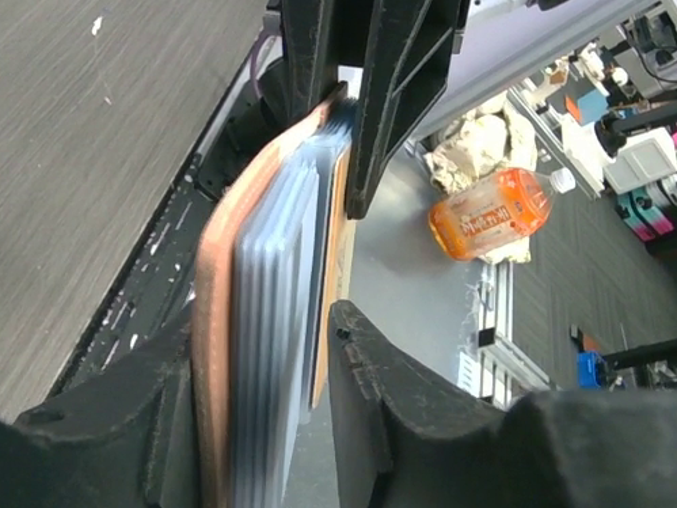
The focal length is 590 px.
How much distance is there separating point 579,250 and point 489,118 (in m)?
3.03

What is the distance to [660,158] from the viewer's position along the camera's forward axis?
4220mm

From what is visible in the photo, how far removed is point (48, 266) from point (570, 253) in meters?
3.51

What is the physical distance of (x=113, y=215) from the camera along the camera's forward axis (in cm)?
51.4

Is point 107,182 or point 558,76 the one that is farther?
point 558,76

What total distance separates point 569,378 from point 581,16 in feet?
8.09

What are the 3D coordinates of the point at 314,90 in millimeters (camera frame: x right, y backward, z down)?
(-8, -179, -50)

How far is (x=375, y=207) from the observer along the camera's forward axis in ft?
2.69

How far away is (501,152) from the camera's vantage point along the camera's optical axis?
0.98m

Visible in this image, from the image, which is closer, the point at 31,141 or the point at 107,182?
the point at 31,141

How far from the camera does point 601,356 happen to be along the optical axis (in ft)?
10.58

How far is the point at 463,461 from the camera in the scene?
1.74 inches

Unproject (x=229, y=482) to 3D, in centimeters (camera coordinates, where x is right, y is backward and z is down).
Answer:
(-2.0, -10.9, 4.2)

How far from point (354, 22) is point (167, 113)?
0.44 m

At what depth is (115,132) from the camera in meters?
0.55

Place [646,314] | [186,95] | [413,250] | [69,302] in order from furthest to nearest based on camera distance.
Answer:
1. [646,314]
2. [413,250]
3. [186,95]
4. [69,302]

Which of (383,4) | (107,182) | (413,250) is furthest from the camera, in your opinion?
(413,250)

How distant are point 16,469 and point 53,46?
59.0cm

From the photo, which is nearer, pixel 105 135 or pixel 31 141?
pixel 31 141

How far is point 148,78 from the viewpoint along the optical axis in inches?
23.72

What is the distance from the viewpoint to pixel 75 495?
47 millimetres

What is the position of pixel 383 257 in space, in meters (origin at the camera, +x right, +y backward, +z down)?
(0.057, -0.793, 0.004)

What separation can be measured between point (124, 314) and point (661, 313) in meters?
4.68
